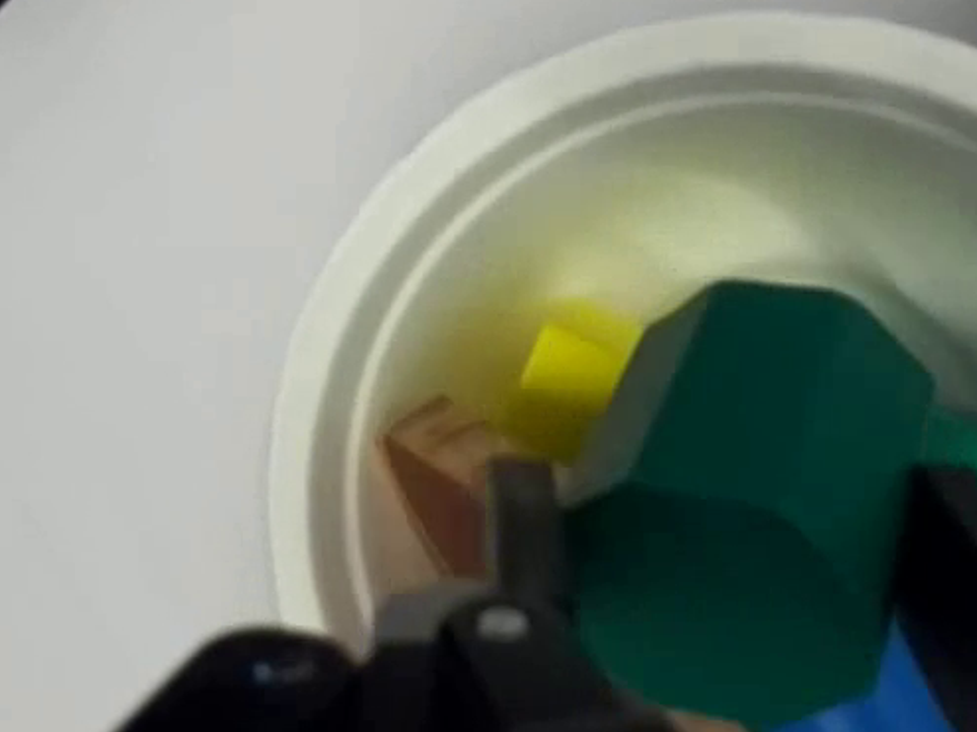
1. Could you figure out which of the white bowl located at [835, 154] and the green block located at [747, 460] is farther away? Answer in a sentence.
The more distant is the white bowl.
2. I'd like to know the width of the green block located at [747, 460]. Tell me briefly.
About 37 millimeters across.
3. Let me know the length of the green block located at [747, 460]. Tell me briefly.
Around 55 millimeters long.
